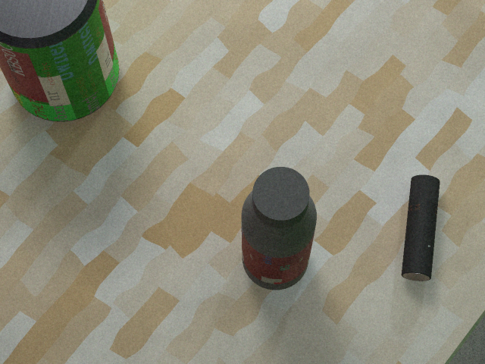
### Find which of point (417, 194) and the bottle at pixel (277, 229) lies farther from the camera.
point (417, 194)

### Depth reading at the battery at pixel (420, 228)?
roughly 24.8 in

### For this image, determine the depth of point (473, 305).
roughly 24.9 in

